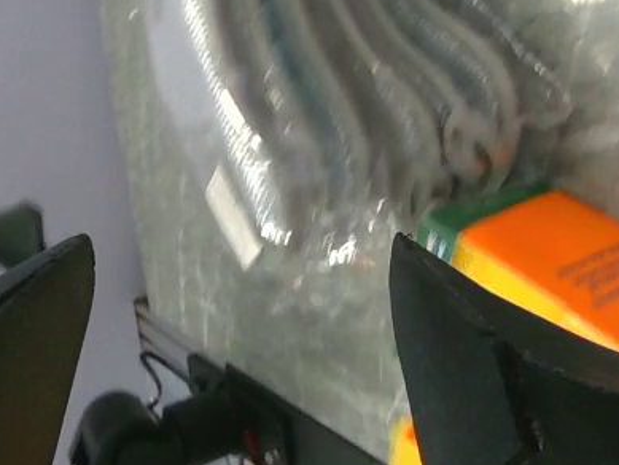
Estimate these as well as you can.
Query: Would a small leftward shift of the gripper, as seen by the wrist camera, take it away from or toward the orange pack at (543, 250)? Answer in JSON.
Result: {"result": "away from"}
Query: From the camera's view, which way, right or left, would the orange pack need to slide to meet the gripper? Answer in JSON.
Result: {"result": "left"}
